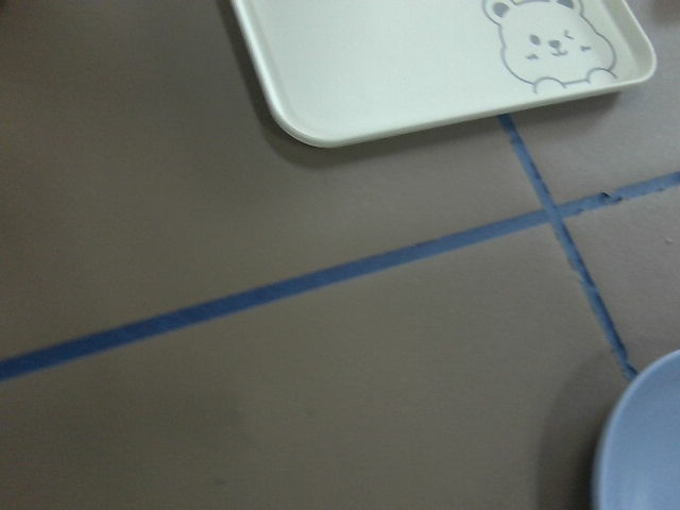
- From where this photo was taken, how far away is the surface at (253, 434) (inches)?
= 10.6
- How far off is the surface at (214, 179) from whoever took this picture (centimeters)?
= 31.0
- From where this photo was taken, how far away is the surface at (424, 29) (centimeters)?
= 37.3
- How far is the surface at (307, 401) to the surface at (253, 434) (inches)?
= 1.3
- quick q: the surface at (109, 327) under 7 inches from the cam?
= No.
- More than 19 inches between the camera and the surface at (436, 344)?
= No.
